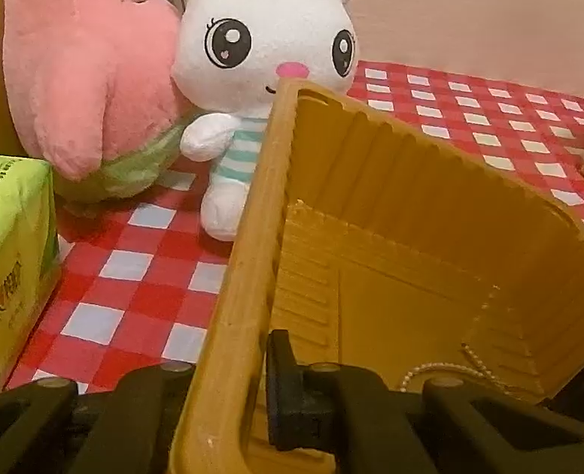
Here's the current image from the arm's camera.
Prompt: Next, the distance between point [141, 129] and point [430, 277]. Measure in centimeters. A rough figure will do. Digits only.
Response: 20

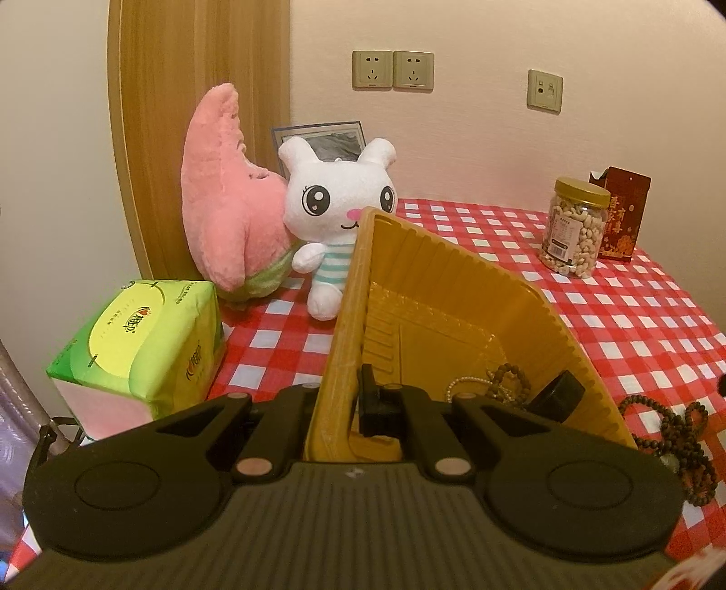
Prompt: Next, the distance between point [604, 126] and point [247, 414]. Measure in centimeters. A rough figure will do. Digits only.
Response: 91

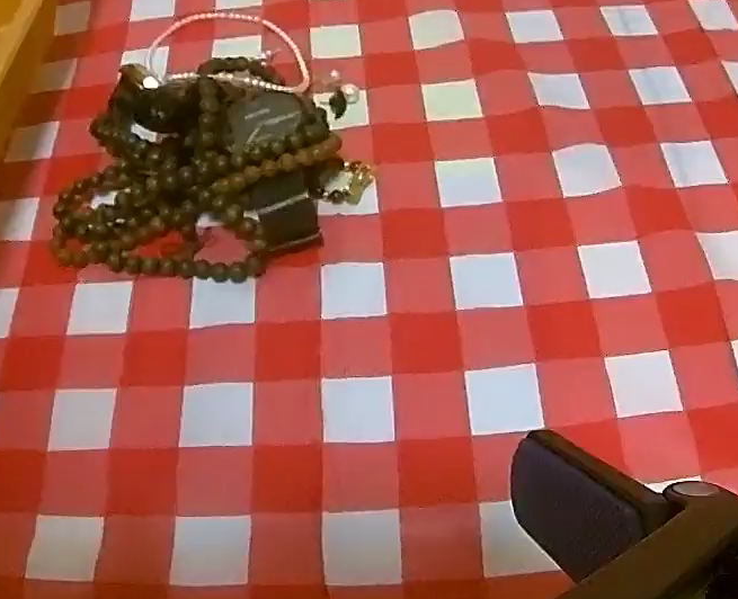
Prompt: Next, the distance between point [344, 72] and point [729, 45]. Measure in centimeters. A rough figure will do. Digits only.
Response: 22

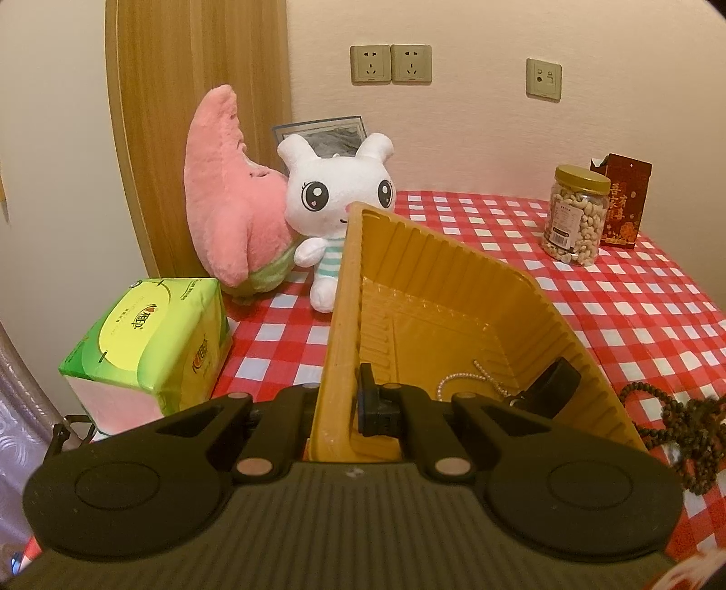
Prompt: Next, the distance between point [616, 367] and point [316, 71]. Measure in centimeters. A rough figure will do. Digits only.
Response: 76

